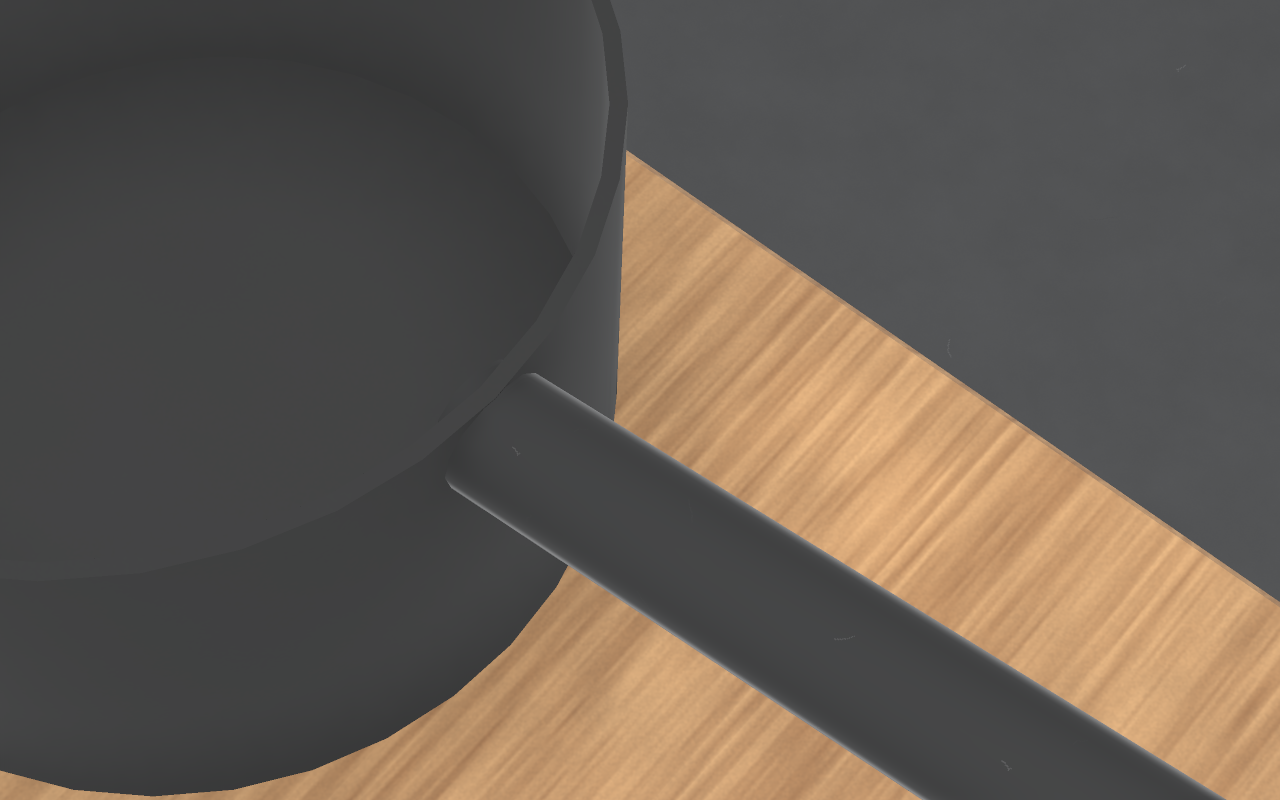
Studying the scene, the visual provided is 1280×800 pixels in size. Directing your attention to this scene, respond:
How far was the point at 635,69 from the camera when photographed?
1399 millimetres

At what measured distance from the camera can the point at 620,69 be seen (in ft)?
1.308

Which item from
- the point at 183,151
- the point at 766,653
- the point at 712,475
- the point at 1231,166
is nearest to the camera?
the point at 766,653

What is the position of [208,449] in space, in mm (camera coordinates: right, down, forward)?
(-82, 9, 468)

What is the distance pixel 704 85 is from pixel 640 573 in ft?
3.482

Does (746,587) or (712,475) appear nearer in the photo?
(746,587)

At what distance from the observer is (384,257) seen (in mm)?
489

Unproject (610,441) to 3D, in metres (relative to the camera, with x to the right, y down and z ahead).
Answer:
(-0.004, 0.006, 0.362)

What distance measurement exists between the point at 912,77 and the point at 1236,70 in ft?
0.608

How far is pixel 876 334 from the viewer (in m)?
0.485

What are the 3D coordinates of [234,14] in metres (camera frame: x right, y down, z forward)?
(-0.083, -0.079, 0.502)

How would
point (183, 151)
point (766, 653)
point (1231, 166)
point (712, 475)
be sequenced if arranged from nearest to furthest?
point (766, 653) → point (712, 475) → point (183, 151) → point (1231, 166)

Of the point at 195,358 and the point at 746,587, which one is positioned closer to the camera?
the point at 746,587

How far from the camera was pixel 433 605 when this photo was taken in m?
0.409

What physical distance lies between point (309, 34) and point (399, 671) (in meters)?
0.149

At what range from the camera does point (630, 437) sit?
36.5 cm

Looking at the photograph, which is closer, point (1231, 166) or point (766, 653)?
point (766, 653)

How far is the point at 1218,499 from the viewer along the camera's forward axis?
1263 millimetres

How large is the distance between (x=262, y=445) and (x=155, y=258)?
0.161 feet

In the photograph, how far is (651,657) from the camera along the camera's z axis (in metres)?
0.451

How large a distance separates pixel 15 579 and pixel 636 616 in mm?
136

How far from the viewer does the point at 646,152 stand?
1370 millimetres
